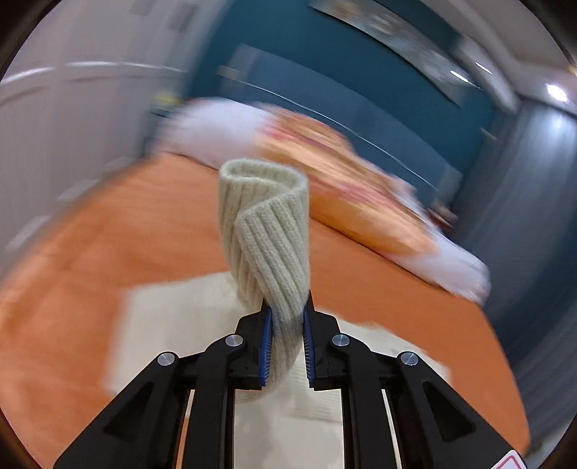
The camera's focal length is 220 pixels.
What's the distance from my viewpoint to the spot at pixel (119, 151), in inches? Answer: It's 39.8 inches away.
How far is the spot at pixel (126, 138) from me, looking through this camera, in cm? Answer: 101.8 centimeters or so.
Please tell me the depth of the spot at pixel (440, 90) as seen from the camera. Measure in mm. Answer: The spot at pixel (440, 90) sits about 1233 millimeters away.
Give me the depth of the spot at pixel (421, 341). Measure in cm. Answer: Looks like 48.2 centimeters.
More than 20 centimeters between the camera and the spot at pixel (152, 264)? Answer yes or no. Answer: Yes.
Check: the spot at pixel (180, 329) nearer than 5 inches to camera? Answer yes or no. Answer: No.
